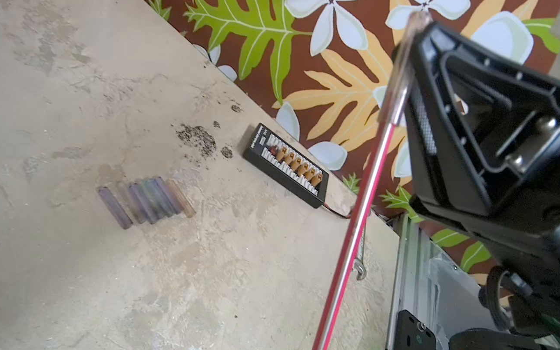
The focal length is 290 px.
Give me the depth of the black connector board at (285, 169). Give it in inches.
17.5 inches

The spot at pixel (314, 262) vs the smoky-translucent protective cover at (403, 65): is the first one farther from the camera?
yep

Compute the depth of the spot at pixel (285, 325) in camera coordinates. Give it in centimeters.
32.6 centimeters

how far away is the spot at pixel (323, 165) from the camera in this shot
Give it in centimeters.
61.6 centimeters

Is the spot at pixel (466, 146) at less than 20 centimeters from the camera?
yep

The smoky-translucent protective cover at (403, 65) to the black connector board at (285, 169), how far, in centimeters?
30.9 centimeters

